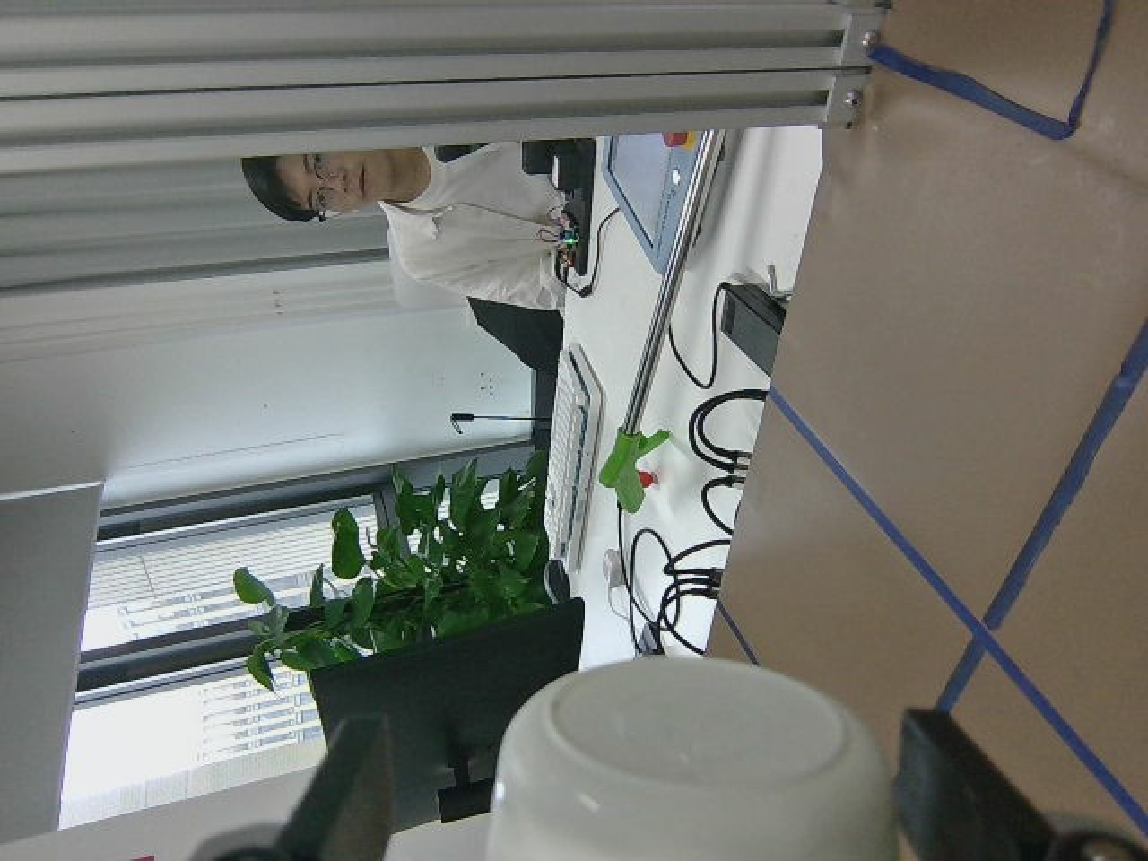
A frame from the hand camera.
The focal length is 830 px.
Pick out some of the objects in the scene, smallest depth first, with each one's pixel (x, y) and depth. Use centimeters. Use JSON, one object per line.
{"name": "black power adapter", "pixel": [754, 320], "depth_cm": 71.6}
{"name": "metal rod", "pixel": [698, 187], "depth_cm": 73.8}
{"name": "black computer monitor", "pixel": [449, 702], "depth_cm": 99.7}
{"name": "black power adapter", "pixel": [648, 641], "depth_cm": 115.8}
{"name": "white keyboard", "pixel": [574, 426], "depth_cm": 127.4}

